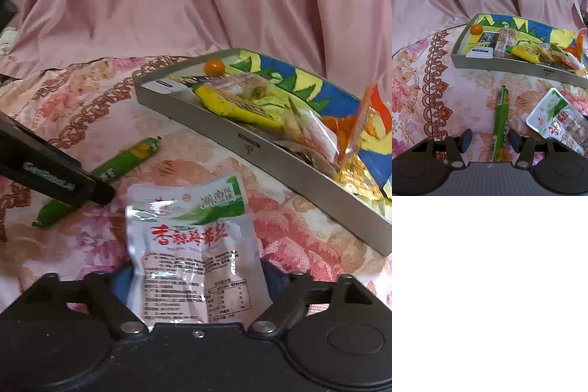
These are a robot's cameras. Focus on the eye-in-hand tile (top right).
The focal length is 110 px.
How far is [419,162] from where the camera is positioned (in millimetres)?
50

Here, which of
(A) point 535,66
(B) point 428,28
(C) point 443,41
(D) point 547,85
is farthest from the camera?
(B) point 428,28

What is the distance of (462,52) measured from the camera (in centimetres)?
23.7

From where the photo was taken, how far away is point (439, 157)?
12.9 cm

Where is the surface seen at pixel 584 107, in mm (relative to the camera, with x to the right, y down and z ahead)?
(217, 18, 188)

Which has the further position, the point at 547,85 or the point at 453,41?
the point at 453,41

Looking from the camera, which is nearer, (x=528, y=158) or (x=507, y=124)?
(x=528, y=158)

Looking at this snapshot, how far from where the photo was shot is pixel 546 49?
22.9 cm

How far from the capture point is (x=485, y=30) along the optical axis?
0.982 feet

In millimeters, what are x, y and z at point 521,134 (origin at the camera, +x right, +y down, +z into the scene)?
(48, 55, 157)

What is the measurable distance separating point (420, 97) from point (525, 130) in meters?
0.19

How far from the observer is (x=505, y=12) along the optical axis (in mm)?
369

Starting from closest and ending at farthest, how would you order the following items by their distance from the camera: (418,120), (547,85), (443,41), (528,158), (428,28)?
1. (528,158)
2. (418,120)
3. (547,85)
4. (443,41)
5. (428,28)

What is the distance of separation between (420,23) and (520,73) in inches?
15.87

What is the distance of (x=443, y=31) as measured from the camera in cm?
28.6

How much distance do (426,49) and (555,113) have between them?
1.075 feet

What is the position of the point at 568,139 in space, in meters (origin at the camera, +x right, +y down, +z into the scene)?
(0.137, 0.070, 0.149)

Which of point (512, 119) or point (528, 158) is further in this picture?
point (512, 119)

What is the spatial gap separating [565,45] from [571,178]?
0.41 metres

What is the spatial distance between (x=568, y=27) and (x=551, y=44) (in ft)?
1.17

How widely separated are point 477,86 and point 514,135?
0.360 ft

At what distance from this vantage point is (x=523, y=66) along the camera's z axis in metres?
0.19

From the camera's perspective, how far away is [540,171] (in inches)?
1.83
